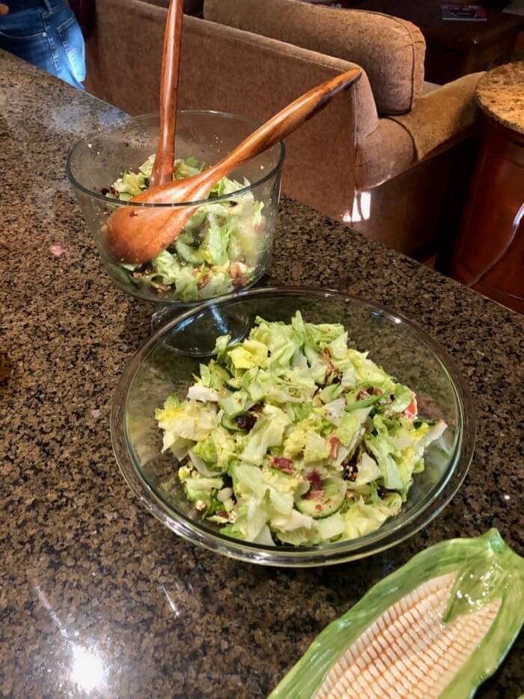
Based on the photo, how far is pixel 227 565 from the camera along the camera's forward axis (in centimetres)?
62

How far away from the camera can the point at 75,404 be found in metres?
0.81

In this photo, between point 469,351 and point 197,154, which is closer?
point 469,351

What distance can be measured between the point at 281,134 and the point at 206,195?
13cm

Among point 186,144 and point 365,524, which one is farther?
point 186,144

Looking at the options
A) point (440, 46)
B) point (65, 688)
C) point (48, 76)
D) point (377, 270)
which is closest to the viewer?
point (65, 688)

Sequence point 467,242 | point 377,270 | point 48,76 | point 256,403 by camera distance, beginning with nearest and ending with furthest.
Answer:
point 256,403 → point 377,270 → point 48,76 → point 467,242

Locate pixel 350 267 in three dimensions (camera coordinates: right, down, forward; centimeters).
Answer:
(15, -14, 102)

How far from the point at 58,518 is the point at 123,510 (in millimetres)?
75

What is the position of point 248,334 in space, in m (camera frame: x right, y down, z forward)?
(-0.02, -0.02, 0.81)

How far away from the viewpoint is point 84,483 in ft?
2.32

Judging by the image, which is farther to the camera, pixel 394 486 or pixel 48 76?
pixel 48 76

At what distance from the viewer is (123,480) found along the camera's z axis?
2.32ft

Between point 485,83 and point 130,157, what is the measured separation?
61.0 inches

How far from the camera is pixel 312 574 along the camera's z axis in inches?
24.0

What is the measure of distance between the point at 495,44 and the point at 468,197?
7.34 ft

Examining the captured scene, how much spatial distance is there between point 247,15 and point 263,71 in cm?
27

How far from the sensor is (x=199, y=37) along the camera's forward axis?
225 cm

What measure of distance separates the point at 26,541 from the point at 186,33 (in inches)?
86.2

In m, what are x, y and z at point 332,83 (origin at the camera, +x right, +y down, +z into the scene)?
(0.09, -0.36, 0.78)

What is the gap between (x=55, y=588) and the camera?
24.1 inches

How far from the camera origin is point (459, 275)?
2.31m

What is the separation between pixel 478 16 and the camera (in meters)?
3.94
